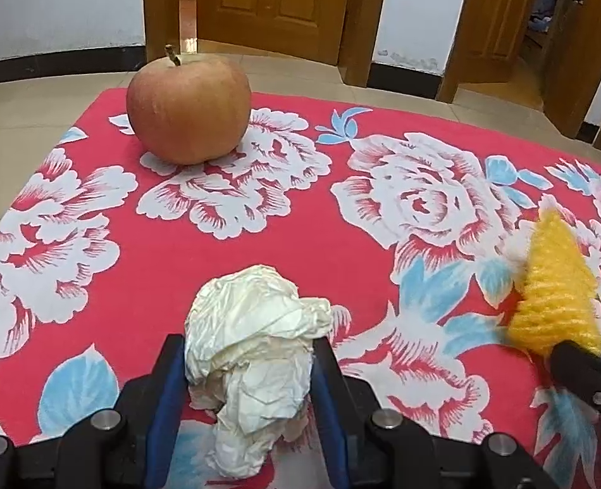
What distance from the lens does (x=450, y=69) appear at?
5.215 ft

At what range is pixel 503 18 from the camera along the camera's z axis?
175.2 cm

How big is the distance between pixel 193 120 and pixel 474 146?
0.719 ft

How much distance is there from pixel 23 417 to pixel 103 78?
1768 mm

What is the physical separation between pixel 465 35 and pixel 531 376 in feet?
5.822

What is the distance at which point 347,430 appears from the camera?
0.076 metres

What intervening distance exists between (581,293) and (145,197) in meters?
0.223

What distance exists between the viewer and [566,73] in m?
1.730

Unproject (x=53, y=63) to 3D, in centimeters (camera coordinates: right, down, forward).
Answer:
(-113.9, -87.3, 141.9)

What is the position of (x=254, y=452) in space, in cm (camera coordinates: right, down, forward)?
(-1.1, 5.8, 9.7)

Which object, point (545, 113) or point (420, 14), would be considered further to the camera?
point (545, 113)

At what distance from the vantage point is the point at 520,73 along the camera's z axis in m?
2.465

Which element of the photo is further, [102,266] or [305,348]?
[102,266]

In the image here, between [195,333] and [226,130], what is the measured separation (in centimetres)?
13.0

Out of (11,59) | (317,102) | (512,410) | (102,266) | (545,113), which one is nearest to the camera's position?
(512,410)

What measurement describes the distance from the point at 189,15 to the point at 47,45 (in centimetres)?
94.2

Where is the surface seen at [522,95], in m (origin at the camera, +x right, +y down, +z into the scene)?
(1.469, -0.947, 2.094)

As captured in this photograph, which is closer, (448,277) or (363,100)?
(448,277)

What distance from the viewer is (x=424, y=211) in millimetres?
218

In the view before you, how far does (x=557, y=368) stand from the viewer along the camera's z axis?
13.8cm

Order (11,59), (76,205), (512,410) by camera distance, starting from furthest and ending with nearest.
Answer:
1. (11,59)
2. (76,205)
3. (512,410)

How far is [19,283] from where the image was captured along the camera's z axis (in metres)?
0.144

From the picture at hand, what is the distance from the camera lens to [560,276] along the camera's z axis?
0.490 feet
